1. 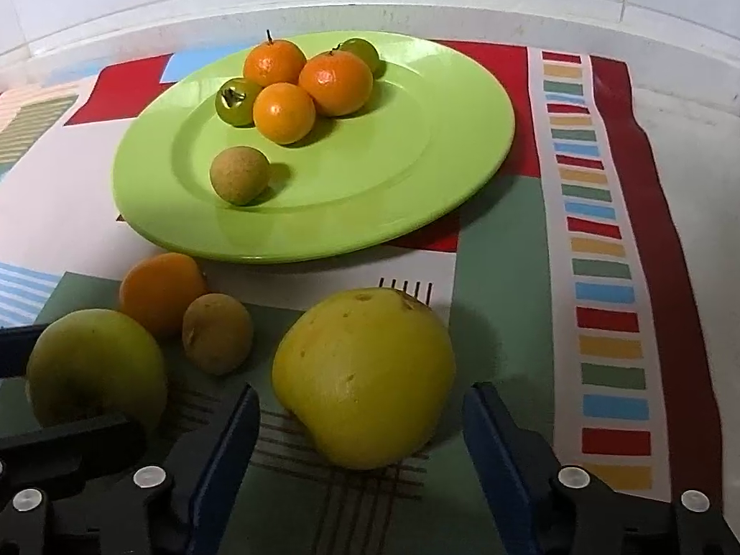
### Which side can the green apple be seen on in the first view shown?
left

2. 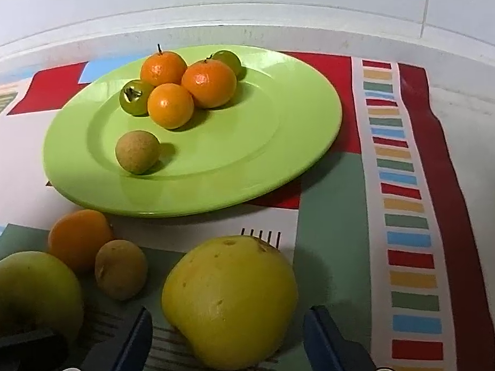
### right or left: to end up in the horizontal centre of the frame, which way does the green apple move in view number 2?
right

